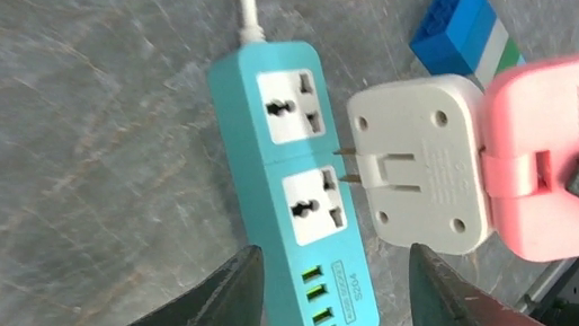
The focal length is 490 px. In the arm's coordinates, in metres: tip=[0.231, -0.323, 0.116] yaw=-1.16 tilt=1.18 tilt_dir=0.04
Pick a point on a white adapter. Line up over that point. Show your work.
White adapter: pixel (415, 122)
Going straight down, the gripper lands at: (189, 263)
Offset right in the image ~ 0.032 m
Offset up in the image ~ 0.047 m
Image right, in the arm's axes = (cos(yaw), sin(yaw)) = (cos(-1.16), sin(-1.16)) = (0.399, -0.917)
Image up, in the arm's axes = (-sin(yaw), cos(yaw)) = (0.917, 0.399)
Move = offset right * image right + offset up * image up = 0.032 * (0.399, -0.917) + 0.047 * (0.917, 0.399) = (0.056, -0.011) m
Target = tip + move = (0.231, -0.323) + (0.056, -0.011) = (0.287, -0.334) m
Length of the move = sqrt(0.056**2 + (-0.011)**2) = 0.057 m
Already lined up (within 0.02 m)? 0.057 >= 0.02, so no
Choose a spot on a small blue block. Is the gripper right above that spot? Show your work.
Small blue block: pixel (454, 31)
Going straight down, the gripper lands at: (189, 263)
Offset right in the image ~ 0.165 m
Offset up in the image ~ 0.157 m
Image right, in the arm's axes = (cos(yaw), sin(yaw)) = (cos(-1.16), sin(-1.16)) = (0.399, -0.917)
Image up, in the arm's axes = (-sin(yaw), cos(yaw)) = (0.917, 0.399)
Move = offset right * image right + offset up * image up = 0.165 * (0.399, -0.917) + 0.157 * (0.917, 0.399) = (0.210, -0.089) m
Target = tip + move = (0.231, -0.323) + (0.210, -0.089) = (0.441, -0.412) m
Length of the move = sqrt(0.210**2 + (-0.089)**2) = 0.228 m
Lined up (within 0.02 m)? 0.228 >= 0.02, so no
